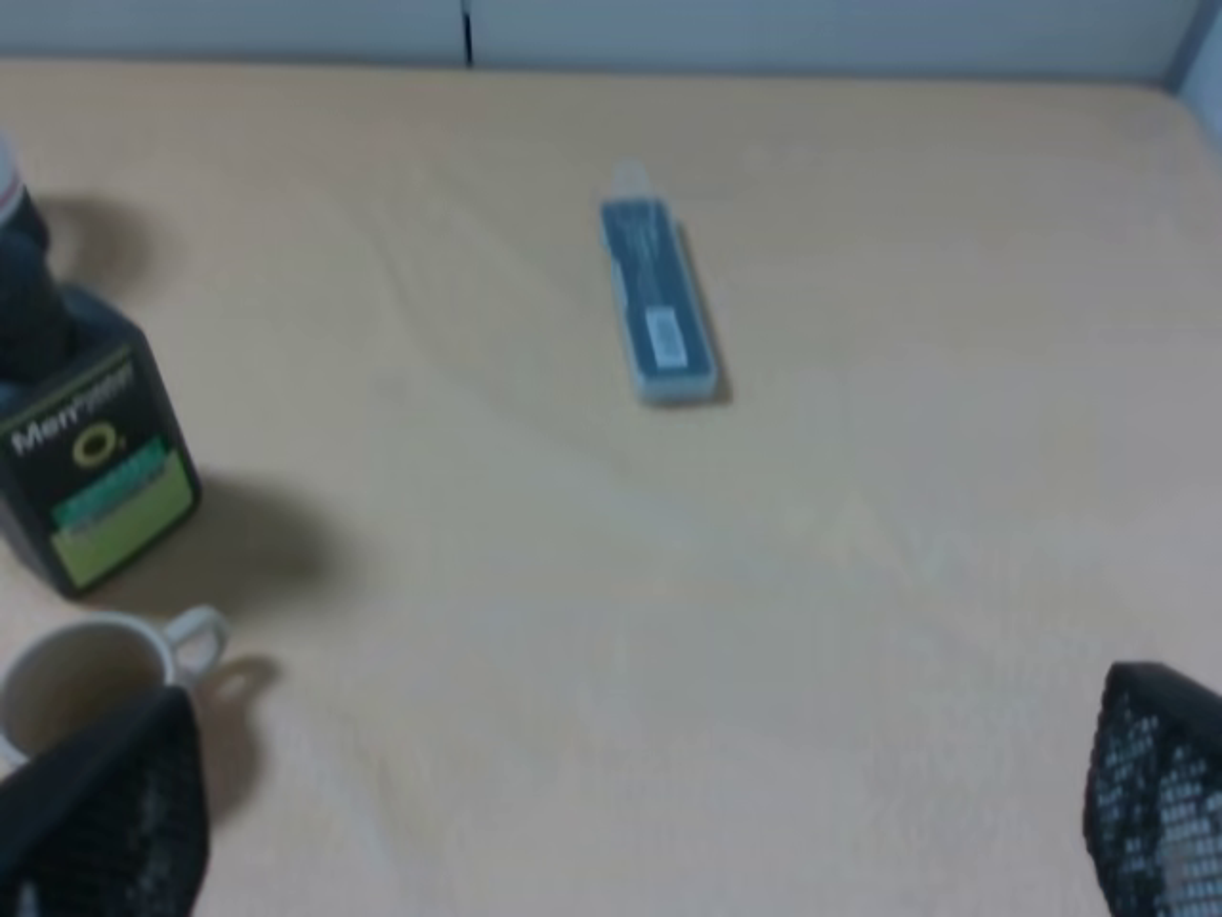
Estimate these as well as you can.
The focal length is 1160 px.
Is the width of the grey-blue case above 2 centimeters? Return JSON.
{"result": true}

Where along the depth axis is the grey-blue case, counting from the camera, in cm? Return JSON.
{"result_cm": 51.4}

